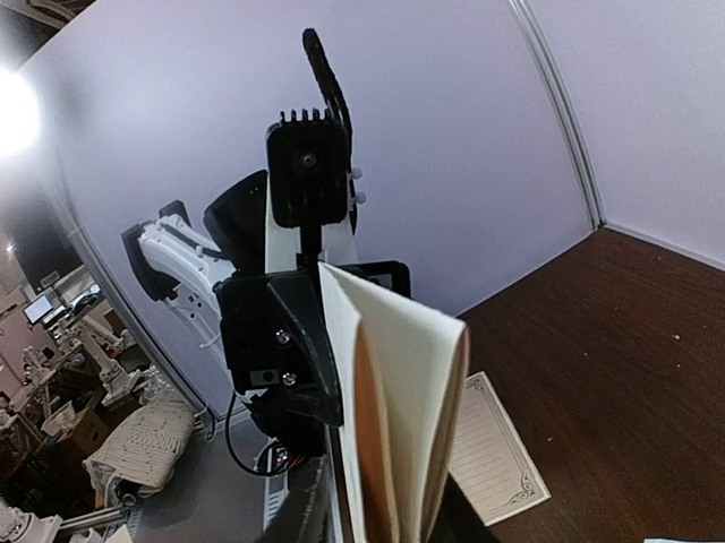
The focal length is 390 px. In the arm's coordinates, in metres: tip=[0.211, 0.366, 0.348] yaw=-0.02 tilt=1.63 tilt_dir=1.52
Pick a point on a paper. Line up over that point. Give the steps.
Paper: at (494, 472)
Spot straight below the gripper: below the image
Error right in the image ≈ 0.010 m
Error up in the image ≈ 0.229 m
Image right, in the arm's axes = (cos(yaw), sin(yaw)) = (cos(-0.02), sin(-0.02)) = (1.000, -0.020)
Image up, in the arm's axes = (-sin(yaw), cos(yaw)) = (0.020, 1.000)
Move = error right × image right + error up × image up = 0.010 × (1.000, -0.020) + 0.229 × (0.020, 1.000) = (0.015, 0.229) m
Goal = tip + move = (0.211, 0.366) + (0.015, 0.229) = (0.226, 0.595) m
Length of the move = √(0.015² + 0.229²) = 0.229 m
Lined up already (within 0.02 m)? 0.229 ≥ 0.02, so no
